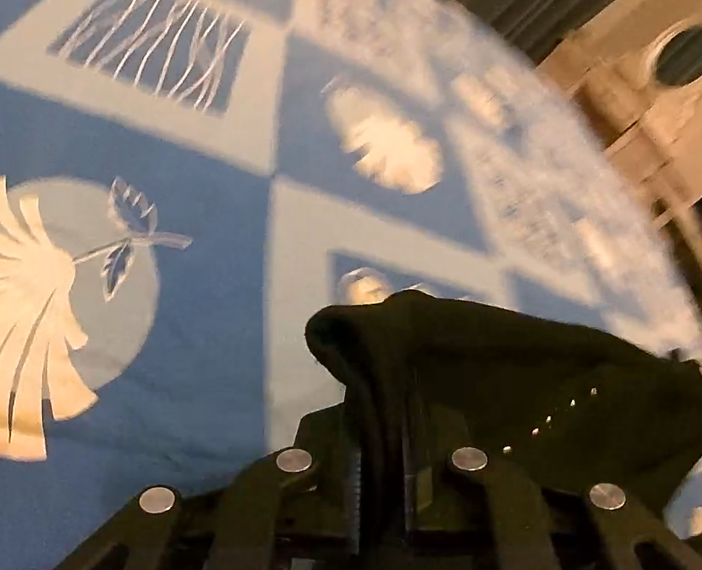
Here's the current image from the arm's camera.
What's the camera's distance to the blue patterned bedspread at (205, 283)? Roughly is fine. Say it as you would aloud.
two hundred fourteen millimetres
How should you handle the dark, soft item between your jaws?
Grip firmly, lift without snagging
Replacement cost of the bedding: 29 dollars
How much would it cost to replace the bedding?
29 dollars
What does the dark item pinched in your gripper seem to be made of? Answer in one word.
Fabric
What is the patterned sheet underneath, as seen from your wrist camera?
The patterned sheet is under the dark item held in your gripper.
